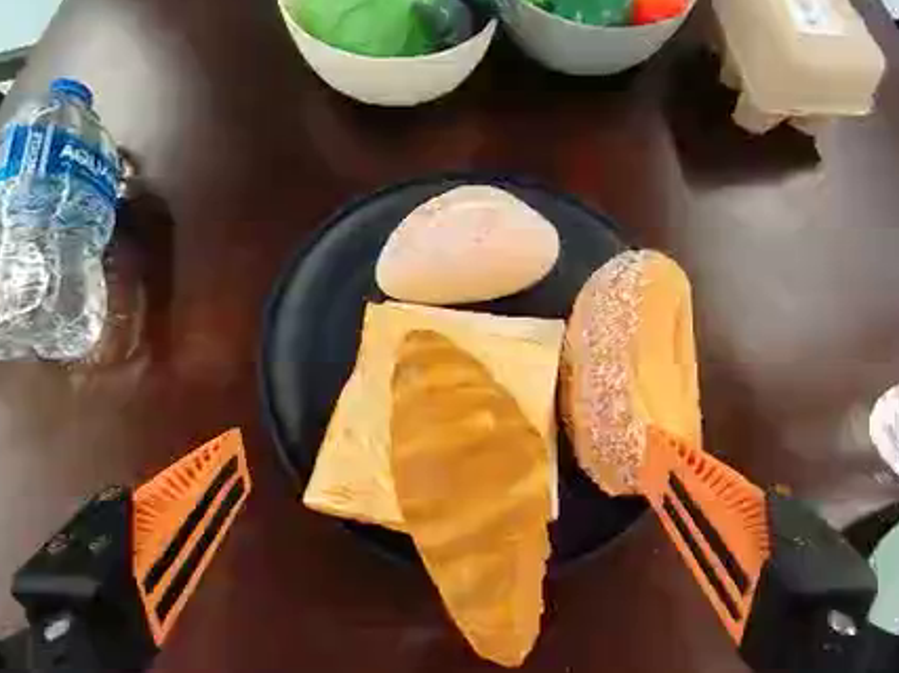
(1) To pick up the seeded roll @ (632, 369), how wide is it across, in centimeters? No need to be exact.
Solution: About 7 cm.
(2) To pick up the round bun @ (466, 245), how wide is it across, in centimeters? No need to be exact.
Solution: About 7 cm.
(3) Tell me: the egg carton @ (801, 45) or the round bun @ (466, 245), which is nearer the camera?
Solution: It's the round bun.
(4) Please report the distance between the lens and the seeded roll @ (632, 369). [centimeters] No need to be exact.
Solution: It's 25 cm away.
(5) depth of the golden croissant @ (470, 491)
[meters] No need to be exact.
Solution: Estimated at 0.20 m.
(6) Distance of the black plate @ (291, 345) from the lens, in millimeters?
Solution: Depth: 295 mm.
